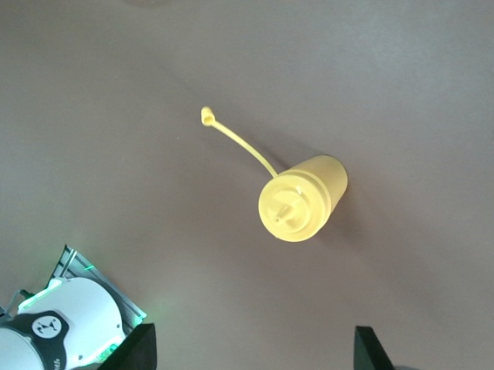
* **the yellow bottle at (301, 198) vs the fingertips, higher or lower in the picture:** higher
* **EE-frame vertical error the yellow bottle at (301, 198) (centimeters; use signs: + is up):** 6
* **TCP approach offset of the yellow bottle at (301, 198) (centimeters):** 12
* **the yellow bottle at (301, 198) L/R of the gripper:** right
